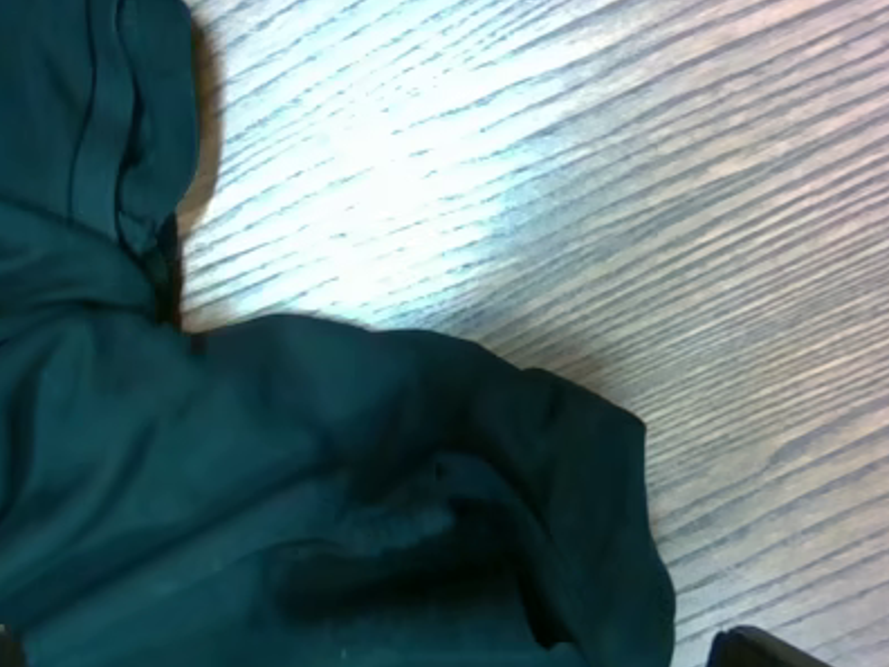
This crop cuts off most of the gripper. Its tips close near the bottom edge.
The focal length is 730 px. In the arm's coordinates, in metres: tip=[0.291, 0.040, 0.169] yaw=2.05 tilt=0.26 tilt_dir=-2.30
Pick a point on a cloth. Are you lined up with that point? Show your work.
Cloth: at (292, 524)
Going straight down, the gripper lands at: (409, 409)
Gap right in the image ≈ -0.040 m
Gap up in the image ≈ -0.040 m
Image right, in the arm's axes = (cos(yaw), sin(yaw)) = (cos(2.05), sin(2.05)) = (-0.461, 0.887)
Image up, in the arm's axes = (-sin(yaw), cos(yaw)) = (-0.887, -0.461)
Move = gap right * image right + gap up * image up = -0.040 * (-0.461, 0.887) + (-0.040) * (-0.887, -0.461) = (0.054, -0.017) m
New position = tip + move = (0.291, 0.040) + (0.054, -0.017) = (0.345, 0.023) m
Distance to move = sqrt(0.054^2 + (-0.017)^2) = 0.057 m
Lined up (within 0.02 m)? 0.057 >= 0.02, so no
